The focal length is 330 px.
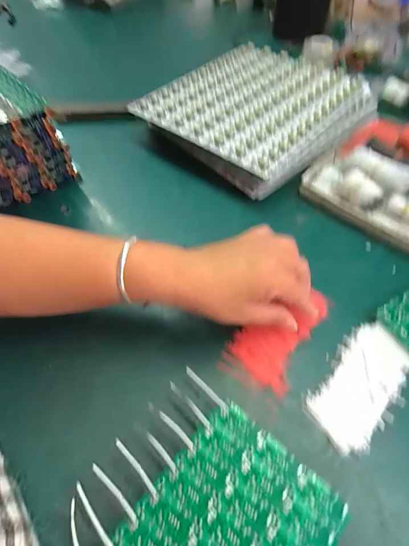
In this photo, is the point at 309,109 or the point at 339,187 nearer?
the point at 339,187

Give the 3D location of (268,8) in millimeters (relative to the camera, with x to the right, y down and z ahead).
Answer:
(150, -620, 765)

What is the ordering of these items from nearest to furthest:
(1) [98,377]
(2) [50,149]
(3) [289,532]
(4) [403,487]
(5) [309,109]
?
(3) [289,532]
(4) [403,487]
(1) [98,377]
(2) [50,149]
(5) [309,109]

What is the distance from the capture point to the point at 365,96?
1.581 feet

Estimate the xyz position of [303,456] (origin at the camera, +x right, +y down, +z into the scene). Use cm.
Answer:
(7.8, 14.5, 25.9)

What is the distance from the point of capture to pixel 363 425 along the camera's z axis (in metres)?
0.263

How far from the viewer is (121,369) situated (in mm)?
307

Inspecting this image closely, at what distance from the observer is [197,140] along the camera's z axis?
41.8cm

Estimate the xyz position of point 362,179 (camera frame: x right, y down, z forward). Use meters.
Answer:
(0.184, -0.109, 0.382)

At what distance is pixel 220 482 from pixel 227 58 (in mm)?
566

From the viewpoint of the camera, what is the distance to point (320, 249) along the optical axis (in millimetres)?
374

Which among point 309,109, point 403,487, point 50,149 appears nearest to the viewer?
point 403,487

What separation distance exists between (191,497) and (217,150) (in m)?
0.357

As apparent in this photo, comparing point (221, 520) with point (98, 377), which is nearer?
point (221, 520)

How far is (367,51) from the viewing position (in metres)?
0.610

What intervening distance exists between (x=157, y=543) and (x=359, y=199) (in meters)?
0.377

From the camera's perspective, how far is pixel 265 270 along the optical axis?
0.253m

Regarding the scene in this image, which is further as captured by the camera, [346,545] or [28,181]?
[28,181]

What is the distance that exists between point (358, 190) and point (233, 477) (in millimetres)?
326

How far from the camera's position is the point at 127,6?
0.883 m

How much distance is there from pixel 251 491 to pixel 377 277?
244mm

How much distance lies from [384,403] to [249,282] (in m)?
0.157

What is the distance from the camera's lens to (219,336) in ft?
1.012
